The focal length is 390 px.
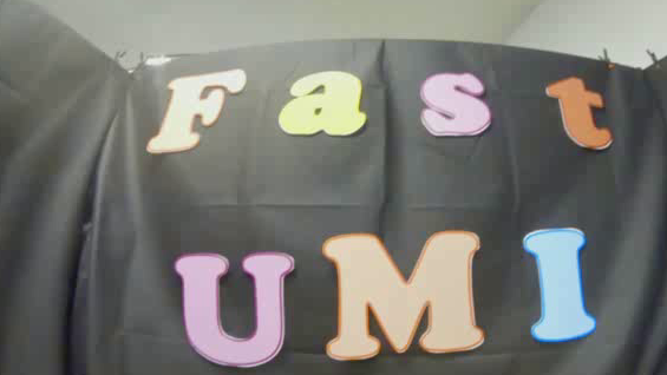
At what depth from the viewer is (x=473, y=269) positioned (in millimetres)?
814

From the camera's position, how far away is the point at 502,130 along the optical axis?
964mm

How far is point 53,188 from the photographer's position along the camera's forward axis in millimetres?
905

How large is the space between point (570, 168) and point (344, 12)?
1.485 meters

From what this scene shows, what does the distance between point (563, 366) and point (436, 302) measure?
1.175 feet

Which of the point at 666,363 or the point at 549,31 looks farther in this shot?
the point at 549,31

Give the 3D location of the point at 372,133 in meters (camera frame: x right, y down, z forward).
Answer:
(0.097, -0.162, 0.993)

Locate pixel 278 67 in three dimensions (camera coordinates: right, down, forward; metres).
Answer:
(-0.174, -0.425, 1.128)

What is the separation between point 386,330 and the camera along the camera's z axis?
2.540 ft

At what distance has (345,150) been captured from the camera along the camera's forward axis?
977 millimetres

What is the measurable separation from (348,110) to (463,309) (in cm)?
65.2

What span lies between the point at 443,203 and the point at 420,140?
0.661 feet

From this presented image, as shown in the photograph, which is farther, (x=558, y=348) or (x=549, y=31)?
(x=549, y=31)

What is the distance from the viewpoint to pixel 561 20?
142.0 cm

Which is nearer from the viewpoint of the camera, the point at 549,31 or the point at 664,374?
the point at 664,374

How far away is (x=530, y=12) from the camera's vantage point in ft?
5.487

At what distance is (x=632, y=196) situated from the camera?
32.15 inches

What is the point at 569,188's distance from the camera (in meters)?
0.870

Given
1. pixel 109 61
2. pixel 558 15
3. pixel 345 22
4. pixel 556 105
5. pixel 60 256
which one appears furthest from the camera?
pixel 345 22

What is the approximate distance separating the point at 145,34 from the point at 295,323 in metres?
2.048

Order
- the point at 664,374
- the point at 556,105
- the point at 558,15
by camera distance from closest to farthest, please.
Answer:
the point at 664,374, the point at 556,105, the point at 558,15

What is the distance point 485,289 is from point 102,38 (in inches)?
96.54

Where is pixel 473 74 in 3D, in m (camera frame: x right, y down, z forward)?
(0.399, -0.401, 1.057)
